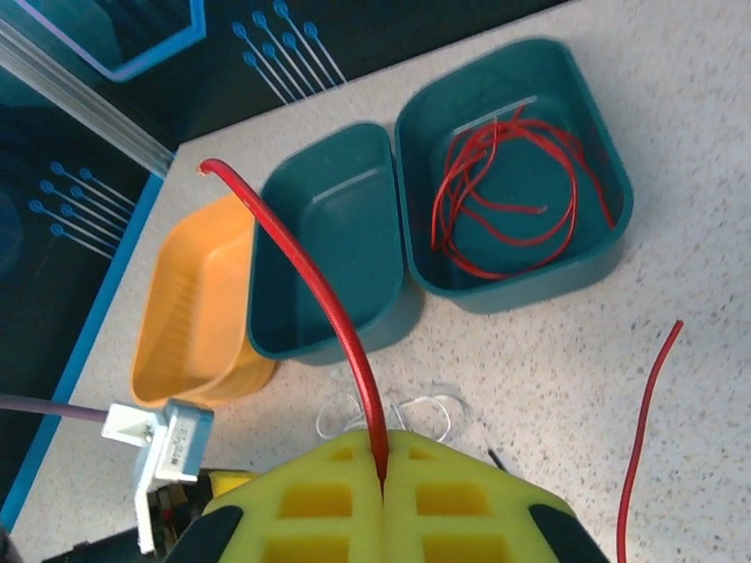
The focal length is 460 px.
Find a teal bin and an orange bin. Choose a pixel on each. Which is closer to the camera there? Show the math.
Teal bin: pixel (533, 73), depth: about 42.6 cm
Orange bin: pixel (196, 357), depth: about 53.9 cm
Depths: 42.6 < 53.9
Closer to the camera: teal bin
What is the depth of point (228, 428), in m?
0.47
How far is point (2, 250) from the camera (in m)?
0.66
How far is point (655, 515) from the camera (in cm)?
26.9
